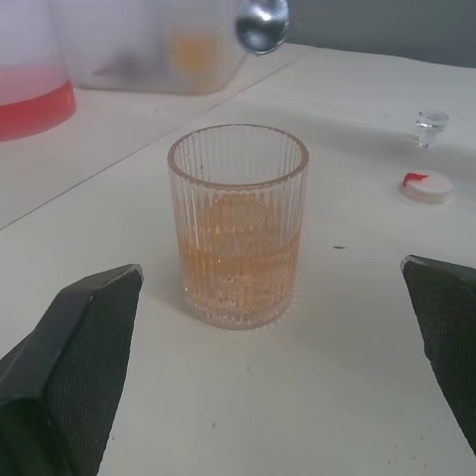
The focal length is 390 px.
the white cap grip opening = 3.8 centimeters
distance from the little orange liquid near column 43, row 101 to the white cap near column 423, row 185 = 39.4 centimeters
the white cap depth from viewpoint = 31.6 centimeters
